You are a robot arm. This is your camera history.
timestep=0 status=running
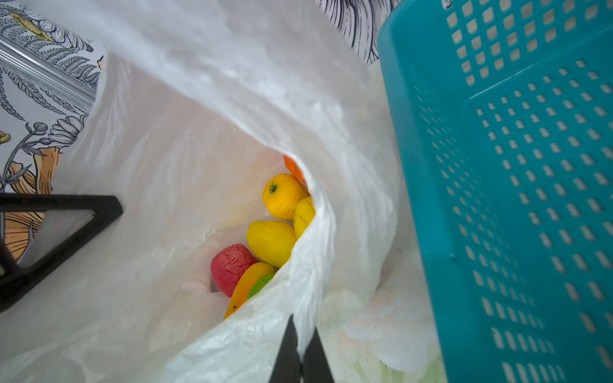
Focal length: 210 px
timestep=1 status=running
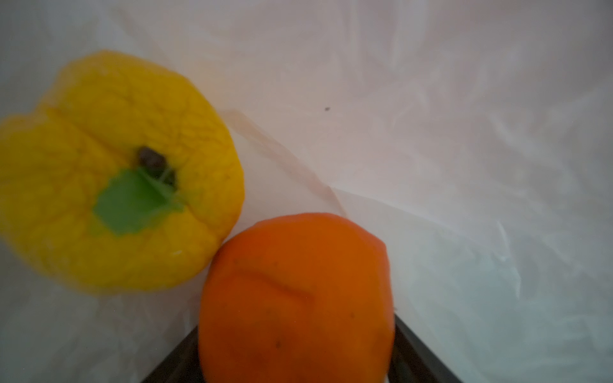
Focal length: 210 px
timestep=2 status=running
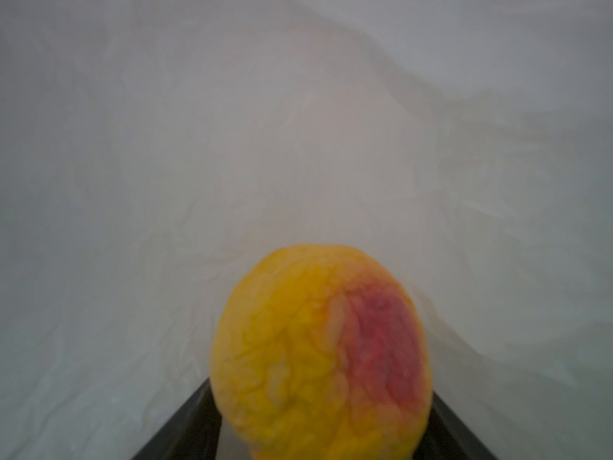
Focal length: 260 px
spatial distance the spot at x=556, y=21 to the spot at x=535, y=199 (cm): 14.6
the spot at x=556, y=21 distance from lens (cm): 19.1
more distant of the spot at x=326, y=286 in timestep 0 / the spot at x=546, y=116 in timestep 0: spot at x=546, y=116 in timestep 0
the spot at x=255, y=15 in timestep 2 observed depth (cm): 20.9
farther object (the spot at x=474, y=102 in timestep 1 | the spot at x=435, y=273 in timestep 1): spot at x=474, y=102 in timestep 1
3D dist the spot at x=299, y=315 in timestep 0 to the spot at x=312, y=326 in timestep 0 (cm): 0.6
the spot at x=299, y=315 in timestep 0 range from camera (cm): 8.4
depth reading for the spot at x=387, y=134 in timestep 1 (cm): 17.4
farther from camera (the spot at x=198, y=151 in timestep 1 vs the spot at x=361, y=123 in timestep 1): spot at x=361, y=123 in timestep 1
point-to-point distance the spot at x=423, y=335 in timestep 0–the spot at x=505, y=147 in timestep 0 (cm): 16.0
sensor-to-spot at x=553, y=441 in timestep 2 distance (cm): 9.0
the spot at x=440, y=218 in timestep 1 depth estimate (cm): 17.2
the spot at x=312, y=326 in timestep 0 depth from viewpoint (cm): 8.1
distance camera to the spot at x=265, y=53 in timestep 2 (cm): 20.1
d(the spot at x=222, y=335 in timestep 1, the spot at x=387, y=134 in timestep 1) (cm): 16.9
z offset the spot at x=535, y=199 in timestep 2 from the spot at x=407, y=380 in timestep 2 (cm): 7.2
